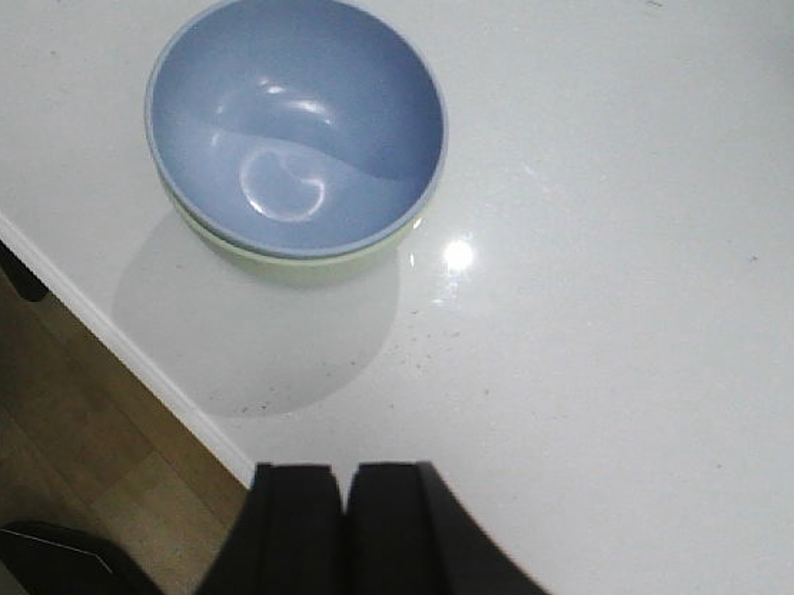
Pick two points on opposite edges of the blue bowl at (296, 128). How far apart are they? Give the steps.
Real size: about 13.6 cm
Edge pixels: (148, 130), (445, 130)
Size in the image = 445 - 148 = 297 px
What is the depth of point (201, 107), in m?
0.350
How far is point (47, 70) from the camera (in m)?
0.420
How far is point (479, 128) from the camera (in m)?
0.419
